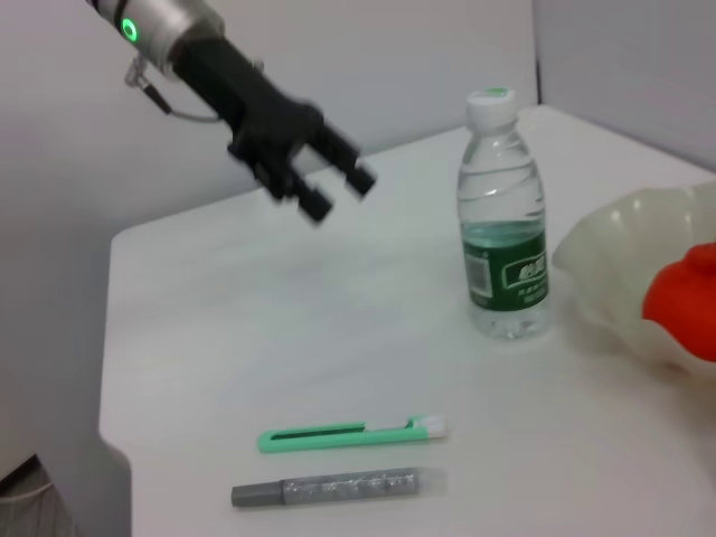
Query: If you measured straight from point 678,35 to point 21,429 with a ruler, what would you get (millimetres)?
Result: About 944 millimetres, straight-line.
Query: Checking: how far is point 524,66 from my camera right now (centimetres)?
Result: About 92.2 centimetres.
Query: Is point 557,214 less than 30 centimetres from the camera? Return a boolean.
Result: False
